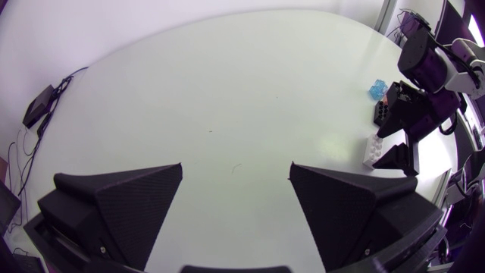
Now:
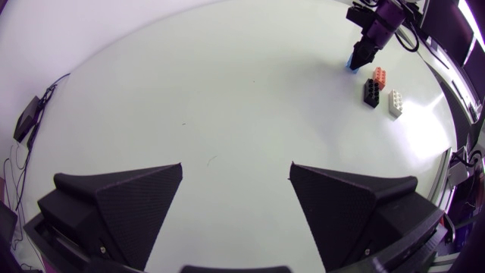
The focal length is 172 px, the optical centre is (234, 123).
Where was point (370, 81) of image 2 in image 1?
[380, 103]
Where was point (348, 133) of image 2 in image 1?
[357, 150]
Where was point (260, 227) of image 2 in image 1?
[276, 228]
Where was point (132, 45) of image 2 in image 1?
[157, 46]
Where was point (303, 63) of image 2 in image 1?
[321, 82]
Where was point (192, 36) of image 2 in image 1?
[217, 45]
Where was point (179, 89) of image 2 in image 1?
[206, 97]
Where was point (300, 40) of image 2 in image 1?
[319, 59]
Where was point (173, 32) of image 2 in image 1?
[198, 39]
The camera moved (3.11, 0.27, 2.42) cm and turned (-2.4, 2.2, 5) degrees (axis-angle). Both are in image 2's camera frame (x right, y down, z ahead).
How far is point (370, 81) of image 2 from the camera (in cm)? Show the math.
In image 1: (380, 103)
Lens distortion: too large to triangulate
Depth ≈ 27.8 cm
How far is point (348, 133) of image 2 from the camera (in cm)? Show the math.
In image 1: (357, 150)
Lens distortion: too large to triangulate
Depth ≈ 24.5 cm
